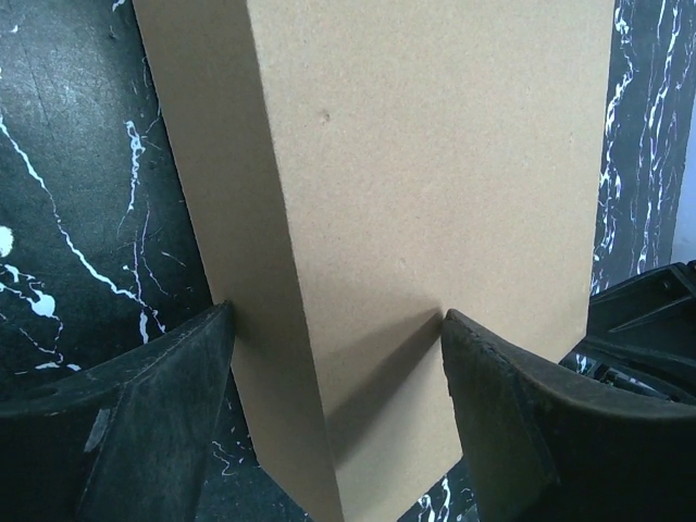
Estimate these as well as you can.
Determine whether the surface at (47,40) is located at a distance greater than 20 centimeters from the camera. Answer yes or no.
no

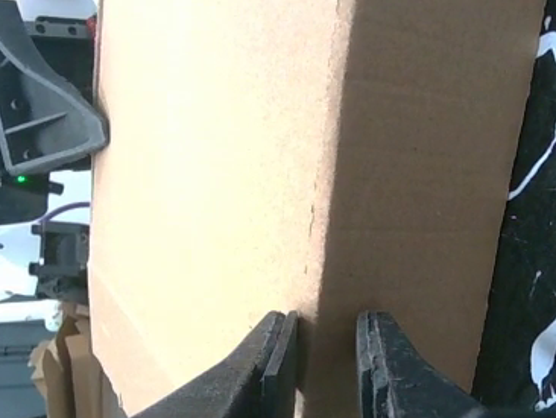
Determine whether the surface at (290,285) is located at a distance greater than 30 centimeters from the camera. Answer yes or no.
no

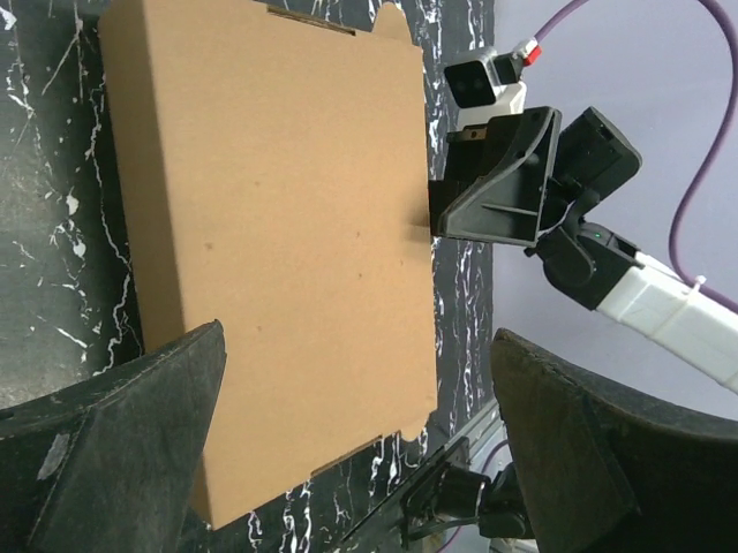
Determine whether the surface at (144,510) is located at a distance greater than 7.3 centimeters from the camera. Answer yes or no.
yes

